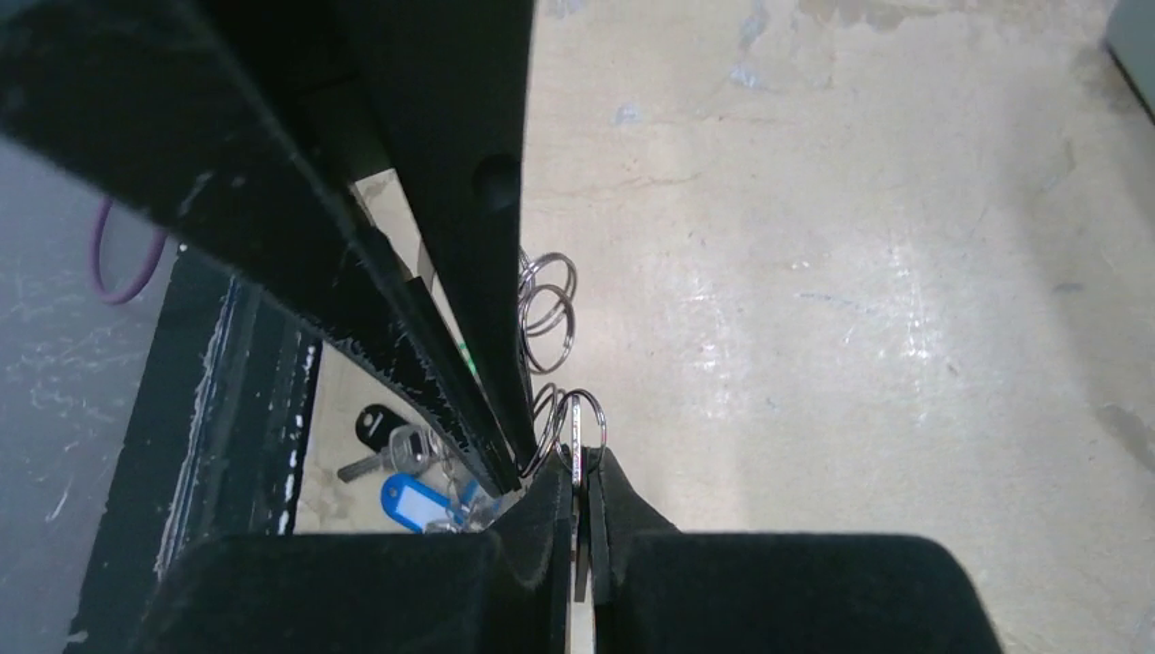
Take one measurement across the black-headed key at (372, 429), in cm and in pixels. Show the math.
True size ~ 2.3 cm
Edges: (361, 441), (392, 409)
Size in the image = sqrt((392 - 361)**2 + (441 - 409)**2) = 45 px
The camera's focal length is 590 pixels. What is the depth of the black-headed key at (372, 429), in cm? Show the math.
Depth = focal length * true size / size in the image = 590 * 2.3 / 45 = 30.2 cm
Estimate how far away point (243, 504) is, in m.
0.303
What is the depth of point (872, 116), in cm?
30.8
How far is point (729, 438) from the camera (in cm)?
26.4
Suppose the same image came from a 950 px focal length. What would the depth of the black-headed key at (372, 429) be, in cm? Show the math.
Depth = focal length * true size / size in the image = 950 * 2.3 / 45 = 48.6 cm
